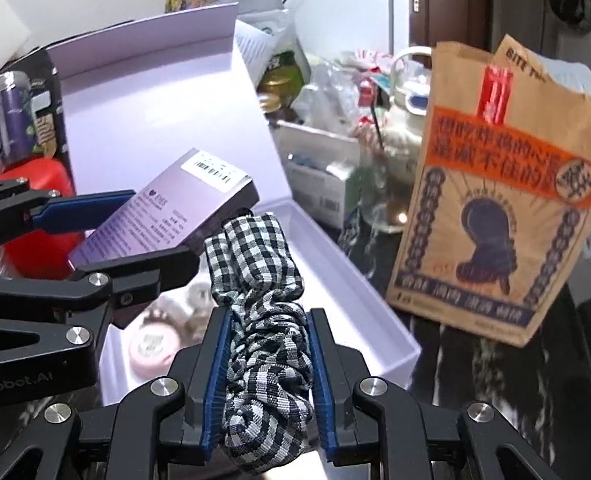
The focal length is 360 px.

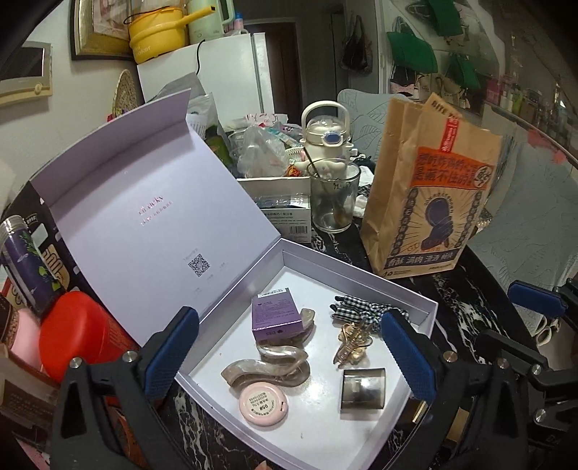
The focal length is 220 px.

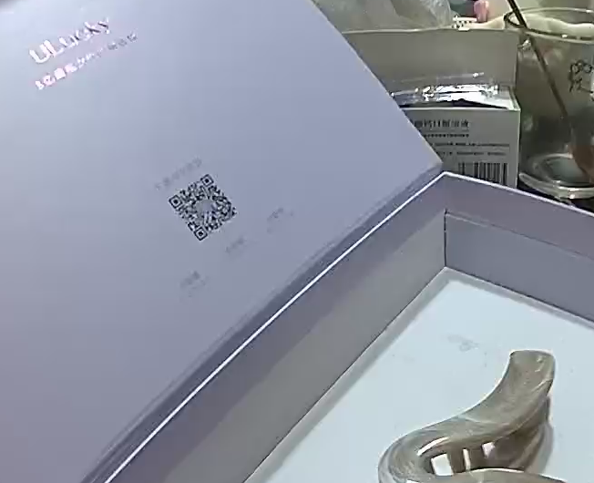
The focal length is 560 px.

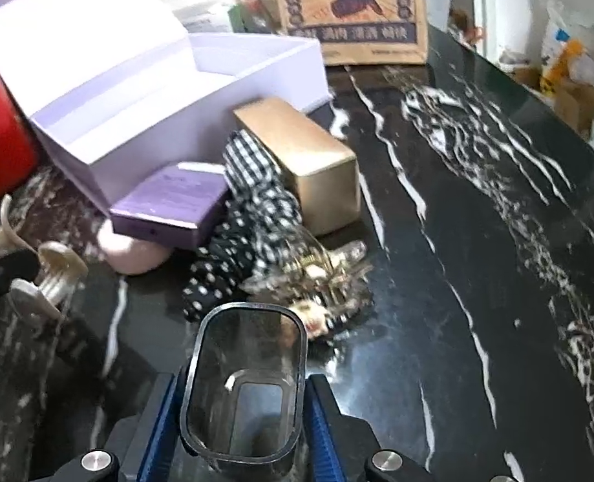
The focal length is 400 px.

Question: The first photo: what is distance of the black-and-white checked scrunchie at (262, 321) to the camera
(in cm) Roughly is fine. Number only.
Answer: 11

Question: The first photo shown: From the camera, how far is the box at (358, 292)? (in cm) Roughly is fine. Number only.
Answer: 30

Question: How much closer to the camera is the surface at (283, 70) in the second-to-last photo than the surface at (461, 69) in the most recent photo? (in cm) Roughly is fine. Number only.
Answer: 15

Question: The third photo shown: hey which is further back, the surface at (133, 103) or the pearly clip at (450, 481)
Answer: surface at (133, 103)

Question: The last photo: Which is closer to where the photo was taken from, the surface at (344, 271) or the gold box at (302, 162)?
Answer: surface at (344, 271)

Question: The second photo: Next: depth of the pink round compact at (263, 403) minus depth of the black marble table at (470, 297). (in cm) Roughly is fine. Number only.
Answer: -8

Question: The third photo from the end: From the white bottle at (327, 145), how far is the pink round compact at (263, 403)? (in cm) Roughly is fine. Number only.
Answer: 40

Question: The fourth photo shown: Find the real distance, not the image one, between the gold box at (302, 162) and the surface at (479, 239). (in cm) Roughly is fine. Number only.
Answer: 11

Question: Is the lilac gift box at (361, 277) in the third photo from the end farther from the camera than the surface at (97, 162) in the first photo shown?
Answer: No.

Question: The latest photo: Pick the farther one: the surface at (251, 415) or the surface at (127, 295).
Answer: surface at (127, 295)

